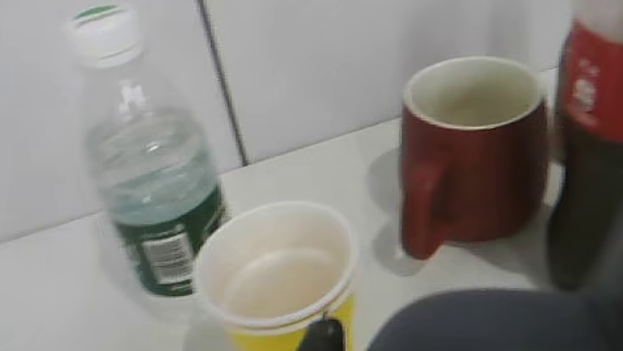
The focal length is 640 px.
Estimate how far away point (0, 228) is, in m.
0.430
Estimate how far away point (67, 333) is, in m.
0.364
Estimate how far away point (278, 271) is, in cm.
31.0
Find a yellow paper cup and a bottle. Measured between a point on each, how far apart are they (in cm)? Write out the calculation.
Yellow paper cup: pixel (275, 270), depth: about 31.0 cm
Bottle: pixel (147, 152), depth: about 30.2 cm
Difference across the image: about 8.2 cm
Depth difference = 31.0 - 30.2 = 0.8 cm
Distance = sqrt(difference across the image^2 + depth difference^2) = sqrt(8.2^2 + 0.8^2) = 8.2 cm
